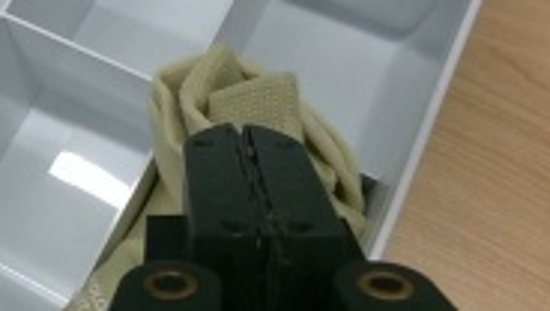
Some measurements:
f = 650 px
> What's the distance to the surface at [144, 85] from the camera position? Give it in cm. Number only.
18.5
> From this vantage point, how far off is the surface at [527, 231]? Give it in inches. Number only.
9.3
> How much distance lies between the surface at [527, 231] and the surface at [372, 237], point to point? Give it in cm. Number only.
10.2
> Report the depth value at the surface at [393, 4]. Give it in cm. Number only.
23.7
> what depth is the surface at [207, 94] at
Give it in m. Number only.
0.153
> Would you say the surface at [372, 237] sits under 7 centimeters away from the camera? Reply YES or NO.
NO.
